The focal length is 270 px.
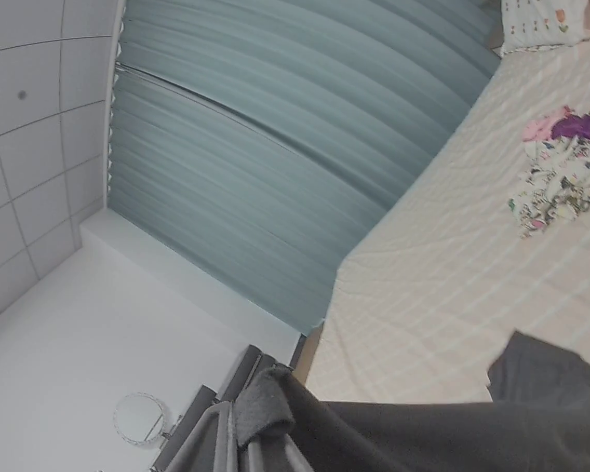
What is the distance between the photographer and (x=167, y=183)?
2.420m

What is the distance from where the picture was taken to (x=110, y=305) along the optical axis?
2.369 metres

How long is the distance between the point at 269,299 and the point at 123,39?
2900mm

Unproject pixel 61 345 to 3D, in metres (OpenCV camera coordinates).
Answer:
(-2.244, 1.049, 1.839)

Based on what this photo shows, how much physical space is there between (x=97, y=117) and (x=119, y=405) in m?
2.761

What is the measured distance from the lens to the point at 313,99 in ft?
5.773

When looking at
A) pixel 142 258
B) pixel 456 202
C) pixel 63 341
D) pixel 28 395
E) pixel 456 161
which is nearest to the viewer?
pixel 456 202

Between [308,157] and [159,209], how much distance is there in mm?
1684

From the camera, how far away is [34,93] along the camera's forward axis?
125.5 centimetres

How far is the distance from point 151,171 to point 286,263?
1.608 metres

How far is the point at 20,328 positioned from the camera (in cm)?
168.1

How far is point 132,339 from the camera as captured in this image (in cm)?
226.3

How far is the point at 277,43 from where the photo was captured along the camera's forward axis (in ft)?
5.261

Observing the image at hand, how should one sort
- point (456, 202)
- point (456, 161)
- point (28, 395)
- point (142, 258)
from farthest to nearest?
point (142, 258), point (28, 395), point (456, 161), point (456, 202)

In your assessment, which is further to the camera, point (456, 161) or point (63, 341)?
point (63, 341)

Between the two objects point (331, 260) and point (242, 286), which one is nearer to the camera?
point (331, 260)

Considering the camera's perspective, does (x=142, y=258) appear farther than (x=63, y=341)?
Yes

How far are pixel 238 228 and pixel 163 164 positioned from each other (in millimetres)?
946

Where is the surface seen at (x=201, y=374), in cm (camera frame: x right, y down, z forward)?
(-91.3, 141.0, 240.1)

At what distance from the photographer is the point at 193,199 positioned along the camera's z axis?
8.014 ft

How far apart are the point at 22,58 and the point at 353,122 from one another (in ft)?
7.466

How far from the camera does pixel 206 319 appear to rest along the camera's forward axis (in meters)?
2.619

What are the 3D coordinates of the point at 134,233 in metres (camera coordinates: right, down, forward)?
(-1.847, -0.057, 2.763)
